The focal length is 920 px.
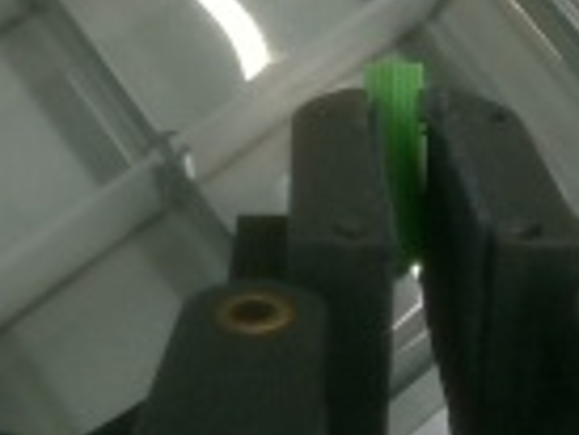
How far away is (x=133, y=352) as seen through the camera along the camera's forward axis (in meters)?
0.172

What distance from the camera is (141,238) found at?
175 mm

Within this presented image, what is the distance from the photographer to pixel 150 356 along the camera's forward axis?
0.173 meters

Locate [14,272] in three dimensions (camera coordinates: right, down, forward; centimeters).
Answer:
(-4.1, 0.8, 14.0)

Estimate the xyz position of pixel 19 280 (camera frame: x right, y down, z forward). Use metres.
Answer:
(-0.042, 0.010, 0.147)

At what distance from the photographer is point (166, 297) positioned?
17.4cm

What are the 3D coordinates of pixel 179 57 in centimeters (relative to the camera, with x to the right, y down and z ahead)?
(-2.2, -3.2, 18.0)

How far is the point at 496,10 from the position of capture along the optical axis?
186 mm

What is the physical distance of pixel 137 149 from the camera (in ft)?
0.578

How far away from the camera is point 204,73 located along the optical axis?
18.0 centimetres

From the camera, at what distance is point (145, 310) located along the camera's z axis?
6.82 inches

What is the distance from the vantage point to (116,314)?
0.173 meters
